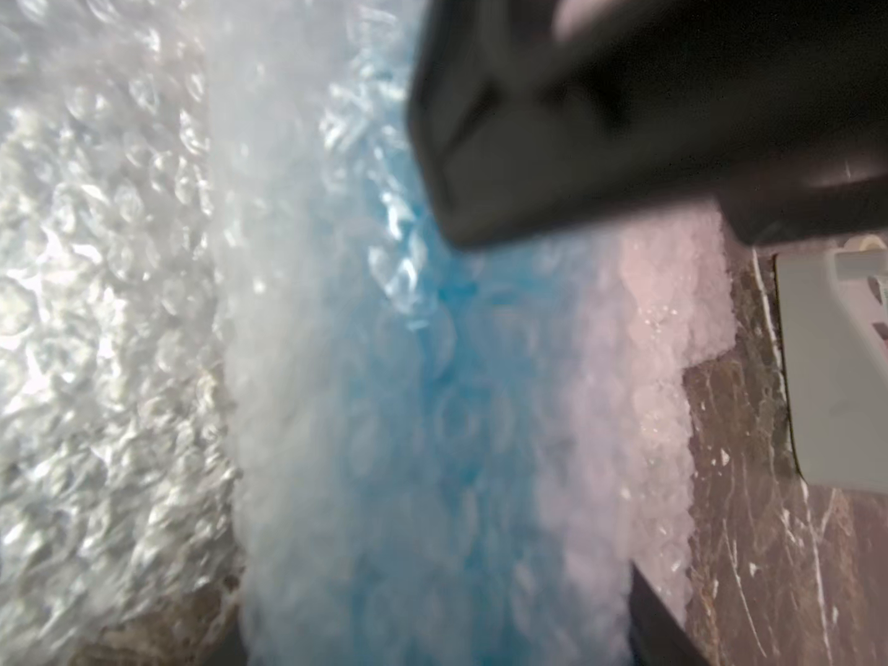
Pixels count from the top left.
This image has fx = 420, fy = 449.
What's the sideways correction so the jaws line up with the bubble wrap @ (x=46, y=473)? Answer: Estimate: 0.075 m to the left.
